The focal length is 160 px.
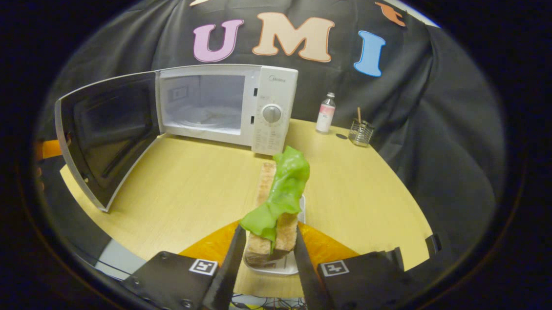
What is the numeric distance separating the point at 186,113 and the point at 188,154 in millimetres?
152

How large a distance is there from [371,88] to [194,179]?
84.3 centimetres

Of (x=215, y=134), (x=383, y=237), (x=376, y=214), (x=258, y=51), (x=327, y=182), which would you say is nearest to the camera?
(x=383, y=237)

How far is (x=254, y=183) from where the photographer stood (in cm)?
32.3

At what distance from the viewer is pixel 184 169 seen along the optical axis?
32.0cm

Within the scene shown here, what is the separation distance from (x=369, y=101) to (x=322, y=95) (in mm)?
253

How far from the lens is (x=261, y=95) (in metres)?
0.330

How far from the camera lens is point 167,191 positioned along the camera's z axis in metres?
0.252

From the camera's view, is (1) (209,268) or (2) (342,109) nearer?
(1) (209,268)

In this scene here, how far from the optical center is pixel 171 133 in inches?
16.64

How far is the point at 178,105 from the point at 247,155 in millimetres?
278

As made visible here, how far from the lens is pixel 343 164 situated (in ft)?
1.476

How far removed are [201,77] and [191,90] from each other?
2.12 inches

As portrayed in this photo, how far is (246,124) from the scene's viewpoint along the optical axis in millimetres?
410

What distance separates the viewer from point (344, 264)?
60mm

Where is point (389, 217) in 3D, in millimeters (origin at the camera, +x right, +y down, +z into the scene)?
(267, 163, 265)

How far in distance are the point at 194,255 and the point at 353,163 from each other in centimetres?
50.1

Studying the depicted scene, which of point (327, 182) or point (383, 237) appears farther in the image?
point (327, 182)

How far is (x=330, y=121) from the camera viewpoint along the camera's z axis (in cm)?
62.5

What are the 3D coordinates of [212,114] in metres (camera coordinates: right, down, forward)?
(-0.183, -0.133, 0.414)

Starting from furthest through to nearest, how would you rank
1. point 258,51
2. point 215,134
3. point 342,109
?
point 342,109 > point 258,51 > point 215,134

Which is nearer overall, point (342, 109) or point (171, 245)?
point (171, 245)

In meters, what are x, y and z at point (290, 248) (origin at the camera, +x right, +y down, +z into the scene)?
(0.012, 0.083, 0.102)
